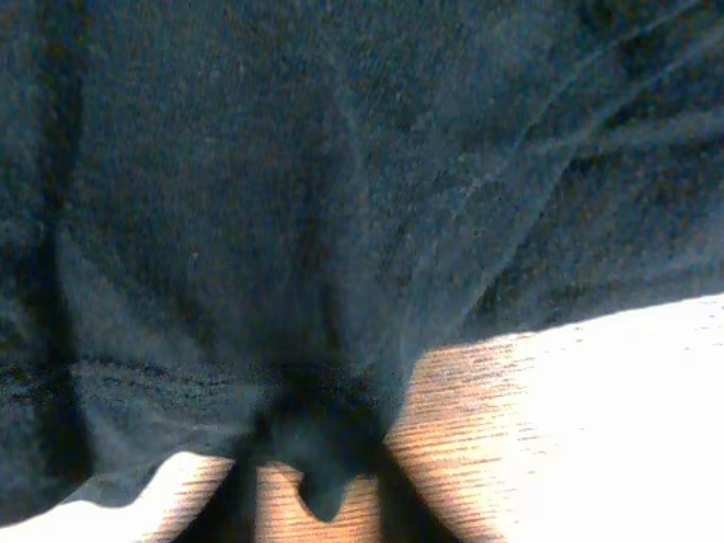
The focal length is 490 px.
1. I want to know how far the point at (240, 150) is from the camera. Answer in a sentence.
The depth of the point at (240, 150) is 3.0 in.
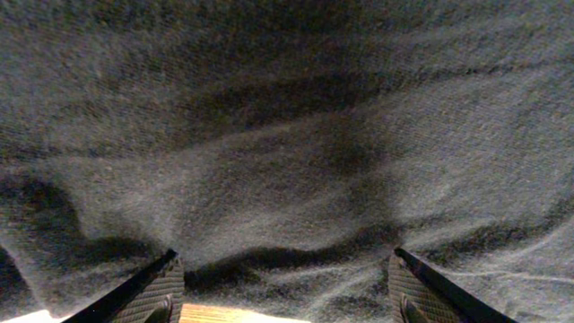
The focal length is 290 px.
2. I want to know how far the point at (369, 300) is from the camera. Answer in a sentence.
The depth of the point at (369, 300) is 4.6 in.
